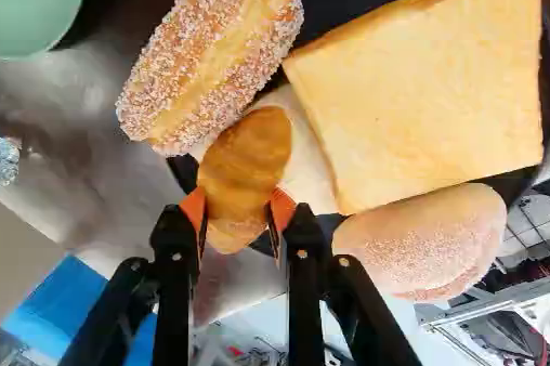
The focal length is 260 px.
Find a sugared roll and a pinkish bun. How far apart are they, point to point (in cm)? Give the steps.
Sugared roll: pixel (210, 52), depth ≈ 12.3 cm
Pinkish bun: pixel (427, 235), depth ≈ 15.4 cm
Offset across the image ≈ 15.7 cm
Depth offset = 15.4 - 12.3 = 3.1 cm
Straight-line distance = sqrt(offset across the image^2 + depth offset^2) = sqrt(15.7^2 + 3.1^2) = 16.0 cm
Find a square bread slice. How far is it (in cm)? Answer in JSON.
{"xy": [427, 79], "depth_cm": 12.8}
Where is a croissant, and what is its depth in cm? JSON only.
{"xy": [249, 155], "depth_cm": 15.2}
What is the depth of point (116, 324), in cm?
10.1
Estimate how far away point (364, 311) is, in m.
0.102
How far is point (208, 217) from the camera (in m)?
0.164
